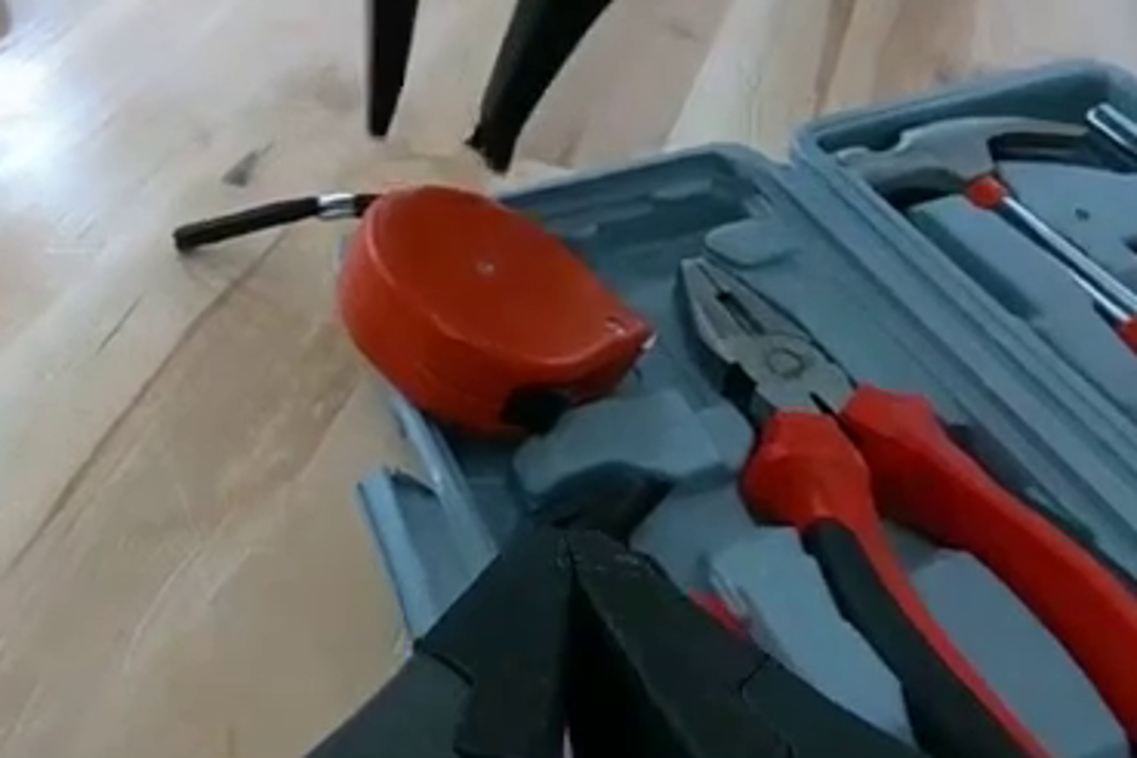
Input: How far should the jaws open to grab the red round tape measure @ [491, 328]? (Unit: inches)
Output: 2.5
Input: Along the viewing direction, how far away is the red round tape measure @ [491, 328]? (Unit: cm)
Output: 21.1
